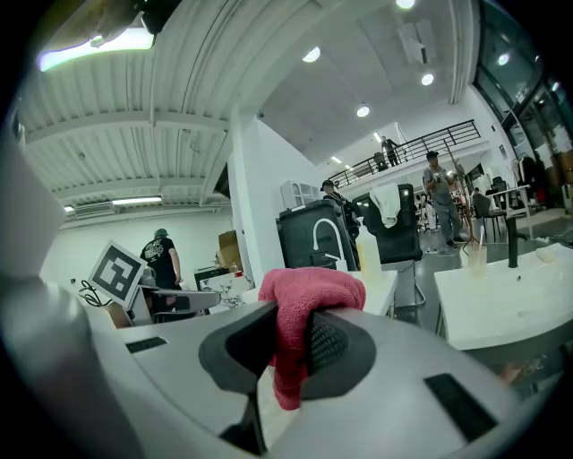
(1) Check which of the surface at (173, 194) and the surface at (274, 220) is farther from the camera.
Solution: When the surface at (173, 194) and the surface at (274, 220) are compared by camera distance, the farther is the surface at (173, 194).
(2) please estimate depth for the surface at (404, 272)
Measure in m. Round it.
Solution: Relative to the camera, the surface at (404, 272) sits at a depth of 1.2 metres.
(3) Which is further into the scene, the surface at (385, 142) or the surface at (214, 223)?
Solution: Comparing the surface at (385, 142) with the surface at (214, 223), the object at greater depth is the surface at (385, 142).
